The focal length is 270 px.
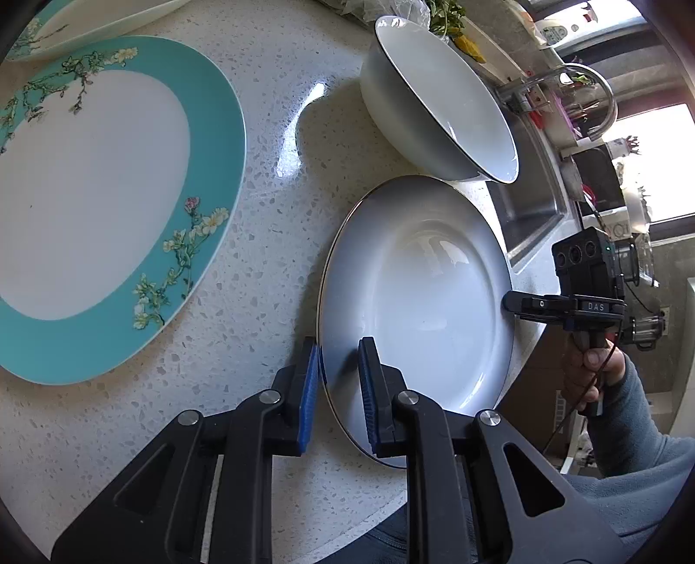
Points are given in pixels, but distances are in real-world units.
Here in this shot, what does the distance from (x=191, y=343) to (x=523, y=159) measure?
126.6 cm

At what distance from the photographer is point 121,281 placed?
112mm

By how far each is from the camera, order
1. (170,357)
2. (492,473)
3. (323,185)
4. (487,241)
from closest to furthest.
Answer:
(492,473)
(170,357)
(323,185)
(487,241)

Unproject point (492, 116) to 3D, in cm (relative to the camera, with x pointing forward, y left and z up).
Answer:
(22.9, -17.5, 19.6)

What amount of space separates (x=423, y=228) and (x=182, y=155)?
7.31 inches

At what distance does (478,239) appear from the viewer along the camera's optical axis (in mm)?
240

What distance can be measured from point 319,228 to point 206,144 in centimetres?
9.5

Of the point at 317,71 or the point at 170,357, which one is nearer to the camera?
the point at 170,357

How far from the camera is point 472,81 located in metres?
0.219

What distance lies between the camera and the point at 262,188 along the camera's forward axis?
0.536 feet

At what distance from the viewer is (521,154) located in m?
0.861

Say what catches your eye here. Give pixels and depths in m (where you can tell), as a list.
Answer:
- deep white bowl [438,100]
- speckled white stone counter [269,243]: 0.164 m

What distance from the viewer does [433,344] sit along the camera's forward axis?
0.652 ft

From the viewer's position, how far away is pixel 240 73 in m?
0.160

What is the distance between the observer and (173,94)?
0.411 feet

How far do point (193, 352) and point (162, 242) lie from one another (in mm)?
65

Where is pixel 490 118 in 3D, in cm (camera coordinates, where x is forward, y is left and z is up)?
(23.0, -17.1, 19.2)
